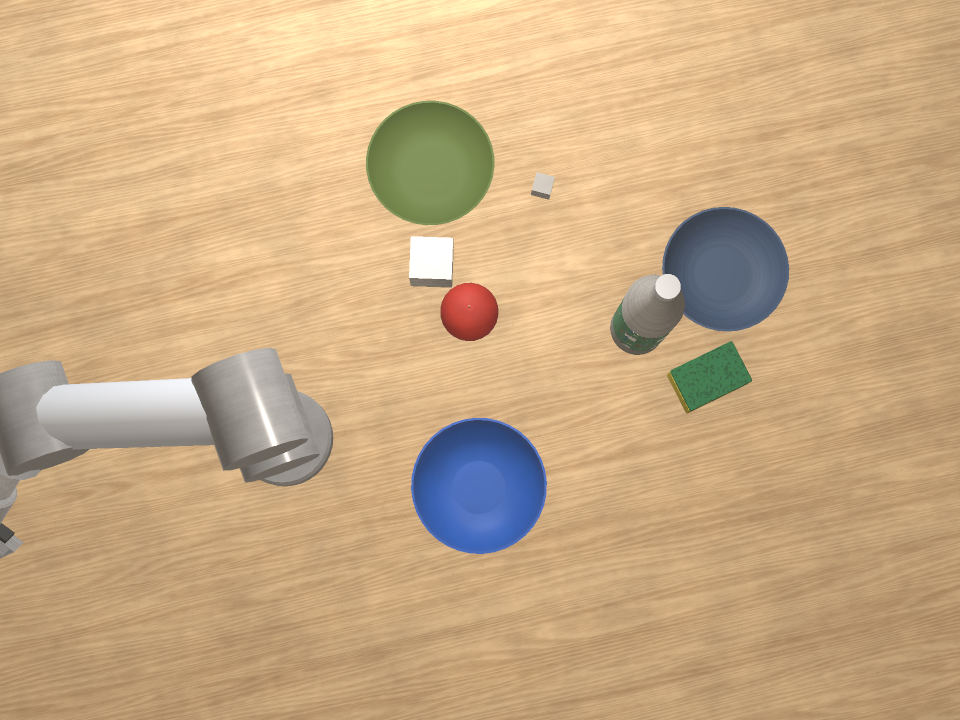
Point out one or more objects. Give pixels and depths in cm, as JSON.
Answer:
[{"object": "sponge", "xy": [709, 377], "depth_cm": 184.2}, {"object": "bottle", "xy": [647, 313], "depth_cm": 167.0}]

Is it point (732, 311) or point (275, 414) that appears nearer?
point (275, 414)

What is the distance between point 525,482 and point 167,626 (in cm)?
52.4

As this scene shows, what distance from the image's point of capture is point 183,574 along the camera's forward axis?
1.839m

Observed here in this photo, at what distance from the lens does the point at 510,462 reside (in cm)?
185.3

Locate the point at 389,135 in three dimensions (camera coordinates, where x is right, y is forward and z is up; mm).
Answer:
(-128, 1908, 318)

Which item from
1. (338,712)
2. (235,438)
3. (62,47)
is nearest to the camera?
(235,438)

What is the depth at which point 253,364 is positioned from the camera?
1474 mm

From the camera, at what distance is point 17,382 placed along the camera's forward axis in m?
1.564

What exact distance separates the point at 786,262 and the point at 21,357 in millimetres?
1071

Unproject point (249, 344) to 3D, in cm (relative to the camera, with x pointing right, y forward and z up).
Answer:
(-32.2, 188.4, 2.2)

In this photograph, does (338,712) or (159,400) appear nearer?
(159,400)

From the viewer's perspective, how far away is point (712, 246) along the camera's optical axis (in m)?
1.903

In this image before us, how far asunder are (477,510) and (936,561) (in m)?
0.632

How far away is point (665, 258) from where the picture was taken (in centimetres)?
186.7

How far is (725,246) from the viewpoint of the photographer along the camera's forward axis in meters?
1.903

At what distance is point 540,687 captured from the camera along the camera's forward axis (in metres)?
1.821

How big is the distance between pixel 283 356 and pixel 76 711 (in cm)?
55.2
